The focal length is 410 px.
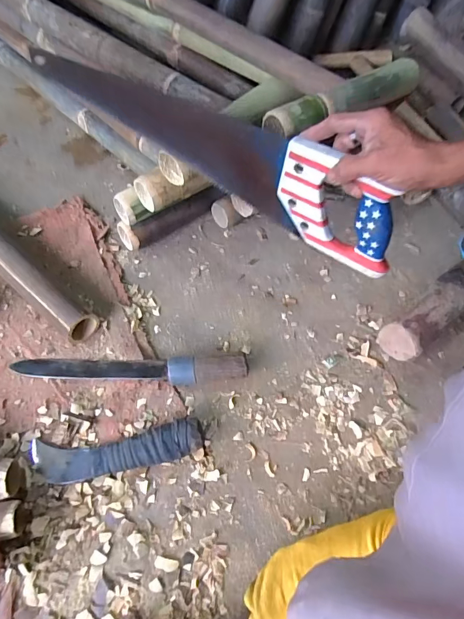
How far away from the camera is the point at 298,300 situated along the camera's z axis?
2.143 feet

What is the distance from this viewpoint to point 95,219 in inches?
28.05

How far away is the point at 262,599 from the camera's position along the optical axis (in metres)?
0.388

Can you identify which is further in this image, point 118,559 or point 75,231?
point 75,231

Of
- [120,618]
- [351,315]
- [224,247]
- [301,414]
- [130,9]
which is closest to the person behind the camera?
[120,618]

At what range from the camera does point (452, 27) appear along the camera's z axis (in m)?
1.072

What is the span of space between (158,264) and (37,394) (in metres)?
0.269

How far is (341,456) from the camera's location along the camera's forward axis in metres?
0.532

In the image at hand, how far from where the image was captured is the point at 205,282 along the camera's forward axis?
66.5cm

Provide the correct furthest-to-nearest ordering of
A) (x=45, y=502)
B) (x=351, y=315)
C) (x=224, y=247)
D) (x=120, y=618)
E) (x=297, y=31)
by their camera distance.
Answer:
(x=297, y=31) > (x=224, y=247) > (x=351, y=315) > (x=45, y=502) > (x=120, y=618)

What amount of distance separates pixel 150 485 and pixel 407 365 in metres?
0.393

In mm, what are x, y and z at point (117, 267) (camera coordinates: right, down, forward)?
(-187, -68, 667)

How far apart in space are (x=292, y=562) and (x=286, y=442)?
0.505 feet

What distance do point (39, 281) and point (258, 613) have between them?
48.1cm

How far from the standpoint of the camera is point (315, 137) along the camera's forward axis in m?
0.413

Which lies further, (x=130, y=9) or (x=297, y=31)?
(x=297, y=31)

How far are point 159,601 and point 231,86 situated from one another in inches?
29.86

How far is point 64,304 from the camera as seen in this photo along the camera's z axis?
1.817ft

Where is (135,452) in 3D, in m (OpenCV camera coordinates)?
(-0.117, 0.173, 0.493)

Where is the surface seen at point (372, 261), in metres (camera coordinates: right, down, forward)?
(0.154, -0.053, 0.449)

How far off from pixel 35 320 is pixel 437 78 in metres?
0.903

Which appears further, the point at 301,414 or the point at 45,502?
the point at 301,414

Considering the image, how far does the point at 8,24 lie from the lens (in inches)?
33.46
